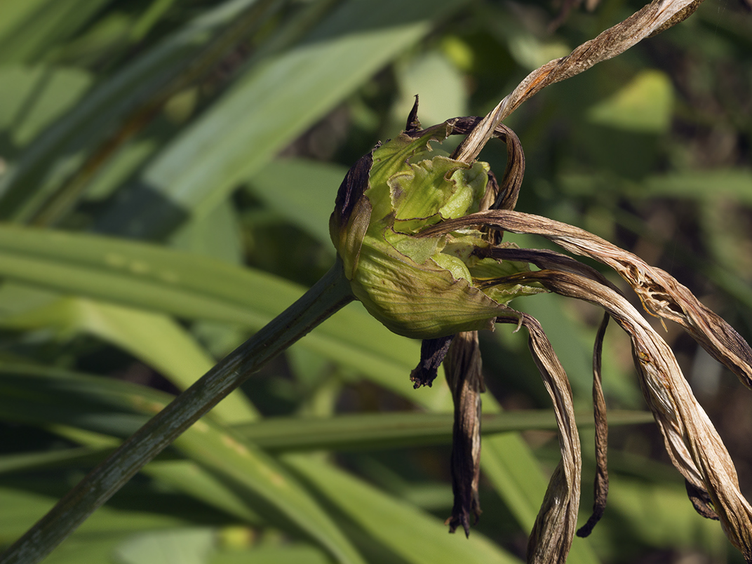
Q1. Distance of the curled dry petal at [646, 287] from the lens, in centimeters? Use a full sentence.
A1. In this image, the depth of the curled dry petal at [646, 287] is roughly 18.3 centimeters.

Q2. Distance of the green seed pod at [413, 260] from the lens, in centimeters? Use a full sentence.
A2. In this image, the depth of the green seed pod at [413, 260] is roughly 16.9 centimeters.

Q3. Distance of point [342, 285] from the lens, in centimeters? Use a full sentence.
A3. In this image, the depth of point [342, 285] is roughly 16.9 centimeters.

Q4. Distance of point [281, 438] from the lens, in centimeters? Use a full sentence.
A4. In this image, the depth of point [281, 438] is roughly 27.3 centimeters.

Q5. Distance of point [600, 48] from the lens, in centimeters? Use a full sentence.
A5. In this image, the depth of point [600, 48] is roughly 17.6 centimeters.

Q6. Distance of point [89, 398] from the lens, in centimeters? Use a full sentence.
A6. In this image, the depth of point [89, 398] is roughly 26.7 centimeters.

